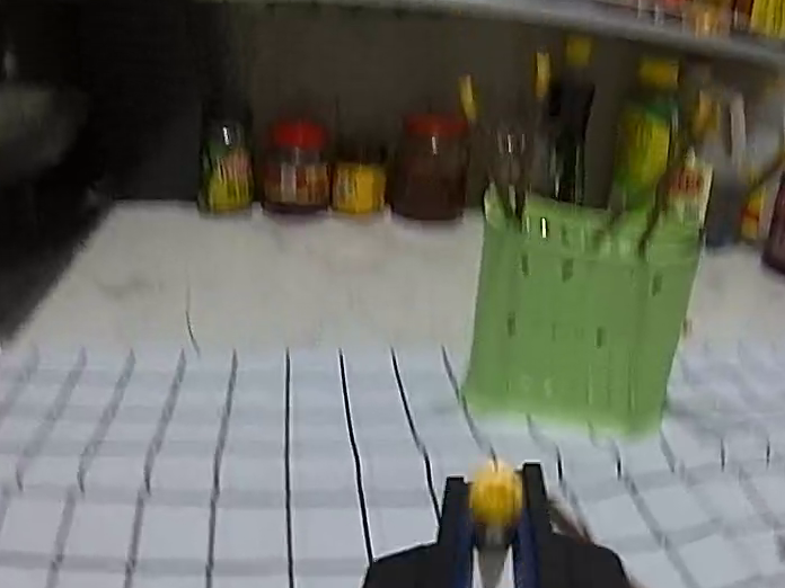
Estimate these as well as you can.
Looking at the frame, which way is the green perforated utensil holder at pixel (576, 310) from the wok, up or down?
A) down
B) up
A) down
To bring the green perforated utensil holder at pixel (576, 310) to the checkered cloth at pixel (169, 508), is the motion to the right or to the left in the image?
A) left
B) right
A) left
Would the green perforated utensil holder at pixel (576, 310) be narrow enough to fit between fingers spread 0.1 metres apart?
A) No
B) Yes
A) No
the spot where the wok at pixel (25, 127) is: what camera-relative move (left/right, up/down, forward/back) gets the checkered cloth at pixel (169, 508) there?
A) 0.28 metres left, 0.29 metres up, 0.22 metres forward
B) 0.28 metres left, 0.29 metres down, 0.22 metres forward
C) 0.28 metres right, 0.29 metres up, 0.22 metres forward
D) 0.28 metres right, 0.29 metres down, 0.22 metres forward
A) 0.28 metres left, 0.29 metres up, 0.22 metres forward
